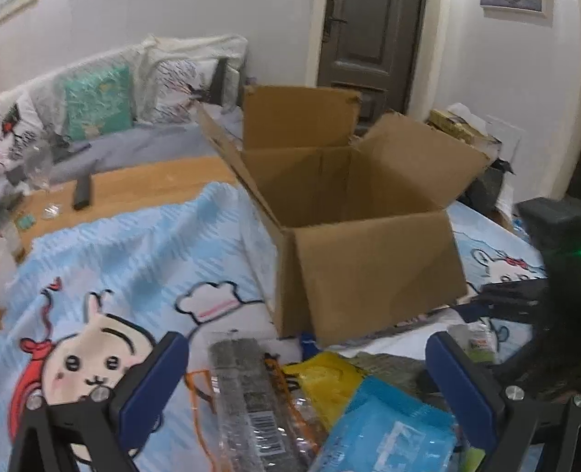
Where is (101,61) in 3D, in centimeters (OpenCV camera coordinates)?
(-105.7, -97.6, 106.5)

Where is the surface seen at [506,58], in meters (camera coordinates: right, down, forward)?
(1.355, -1.190, 1.130)

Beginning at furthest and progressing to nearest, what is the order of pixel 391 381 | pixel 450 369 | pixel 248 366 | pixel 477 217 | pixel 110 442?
pixel 477 217, pixel 248 366, pixel 391 381, pixel 450 369, pixel 110 442

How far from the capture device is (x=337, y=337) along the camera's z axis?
15.3 centimetres

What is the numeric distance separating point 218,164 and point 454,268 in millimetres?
488

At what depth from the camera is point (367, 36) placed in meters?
1.653

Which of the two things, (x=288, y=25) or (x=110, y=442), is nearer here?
(x=110, y=442)

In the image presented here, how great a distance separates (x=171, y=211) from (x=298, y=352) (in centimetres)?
27.9

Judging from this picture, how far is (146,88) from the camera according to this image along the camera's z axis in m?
1.240

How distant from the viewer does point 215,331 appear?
0.768 feet

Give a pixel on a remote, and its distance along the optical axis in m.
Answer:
(82,191), 0.422 m

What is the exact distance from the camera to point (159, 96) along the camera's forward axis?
124.2 cm

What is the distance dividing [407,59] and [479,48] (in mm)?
637

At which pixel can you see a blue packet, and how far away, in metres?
[378, 459], 0.100 metres

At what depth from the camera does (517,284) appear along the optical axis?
0.194 meters

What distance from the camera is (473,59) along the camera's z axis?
1.397 meters

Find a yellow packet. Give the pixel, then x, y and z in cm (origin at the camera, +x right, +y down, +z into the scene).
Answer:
[327,377], at (2.5, 9.8, 17.6)

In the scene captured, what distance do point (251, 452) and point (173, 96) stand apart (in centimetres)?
152.4

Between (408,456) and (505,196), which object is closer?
(408,456)

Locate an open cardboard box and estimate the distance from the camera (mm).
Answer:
[355,235], 173 mm

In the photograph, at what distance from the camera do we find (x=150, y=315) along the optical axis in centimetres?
23.9

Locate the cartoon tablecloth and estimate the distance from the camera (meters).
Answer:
(135,271), 0.259 meters
